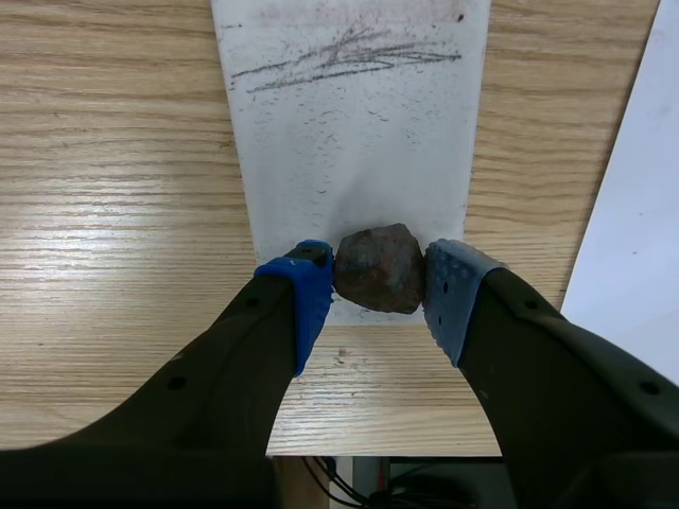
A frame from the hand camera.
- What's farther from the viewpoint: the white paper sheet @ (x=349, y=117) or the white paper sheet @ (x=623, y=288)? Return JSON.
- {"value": "white paper sheet @ (x=623, y=288)"}
